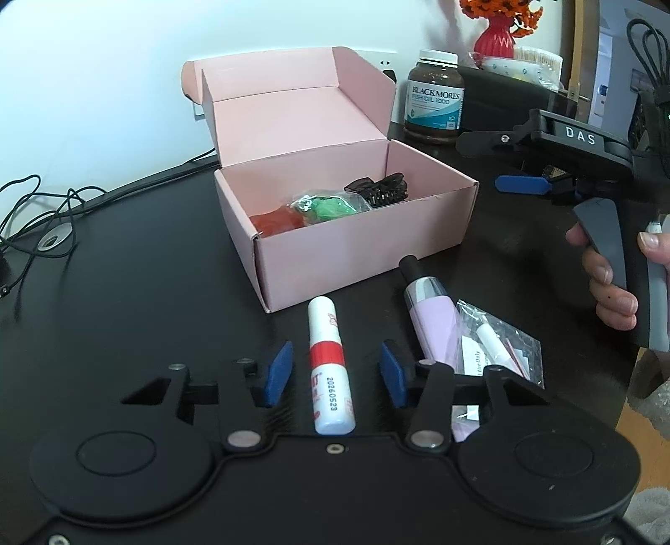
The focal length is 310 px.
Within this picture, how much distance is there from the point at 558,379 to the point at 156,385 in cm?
20.6

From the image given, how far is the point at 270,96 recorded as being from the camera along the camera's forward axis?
293 millimetres

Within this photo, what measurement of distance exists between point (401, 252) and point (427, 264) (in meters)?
0.030

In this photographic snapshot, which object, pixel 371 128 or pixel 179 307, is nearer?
pixel 179 307

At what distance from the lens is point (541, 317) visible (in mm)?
187

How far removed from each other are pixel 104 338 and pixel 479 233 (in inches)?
12.66

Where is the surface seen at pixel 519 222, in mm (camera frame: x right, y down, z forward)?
(196, -54, 289)

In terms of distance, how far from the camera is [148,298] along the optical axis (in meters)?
0.200

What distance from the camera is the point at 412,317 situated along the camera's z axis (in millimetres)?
174

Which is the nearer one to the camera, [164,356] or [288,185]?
[164,356]

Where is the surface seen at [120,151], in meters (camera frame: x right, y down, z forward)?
(-0.316, -0.177, 0.355)

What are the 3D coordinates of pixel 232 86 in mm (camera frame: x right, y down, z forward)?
(-110, -198, 278)

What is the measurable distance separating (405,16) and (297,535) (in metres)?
0.756

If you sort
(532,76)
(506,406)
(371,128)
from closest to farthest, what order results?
1. (506,406)
2. (371,128)
3. (532,76)

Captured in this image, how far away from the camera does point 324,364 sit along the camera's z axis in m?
0.127

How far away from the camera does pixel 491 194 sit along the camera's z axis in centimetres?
34.0

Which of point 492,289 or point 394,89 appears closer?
point 492,289

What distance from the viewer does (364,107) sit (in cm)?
30.0

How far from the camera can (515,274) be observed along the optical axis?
223 mm

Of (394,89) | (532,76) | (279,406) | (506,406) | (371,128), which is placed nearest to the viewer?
(506,406)

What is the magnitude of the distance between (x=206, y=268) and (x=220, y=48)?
36.7cm

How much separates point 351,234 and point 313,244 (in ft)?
0.078

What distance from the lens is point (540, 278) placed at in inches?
8.63
